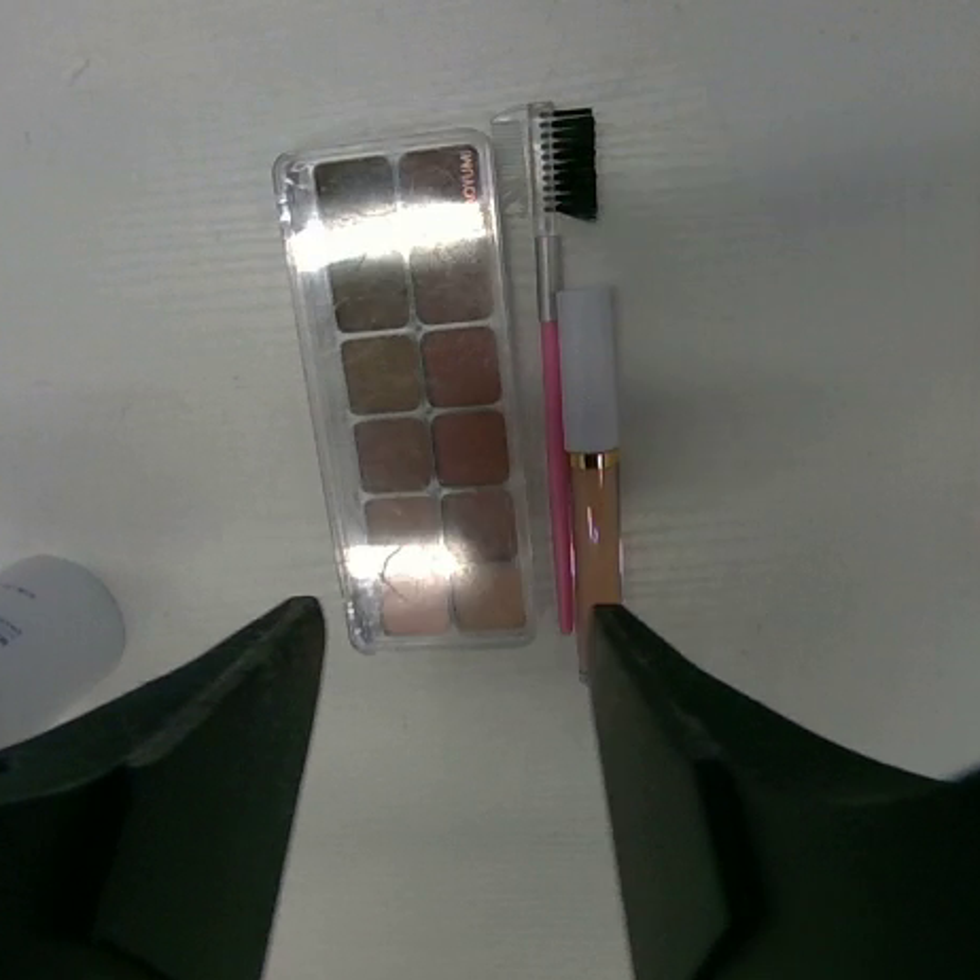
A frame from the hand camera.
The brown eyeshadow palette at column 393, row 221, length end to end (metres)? Probably 0.132 metres.
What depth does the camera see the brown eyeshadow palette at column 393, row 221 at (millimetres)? Depth: 200 millimetres.
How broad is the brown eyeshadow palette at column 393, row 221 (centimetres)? Something like 5.3 centimetres.
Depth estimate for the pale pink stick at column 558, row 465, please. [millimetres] 215 millimetres or so.
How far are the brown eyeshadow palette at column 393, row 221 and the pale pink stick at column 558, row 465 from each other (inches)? ~2.9 inches
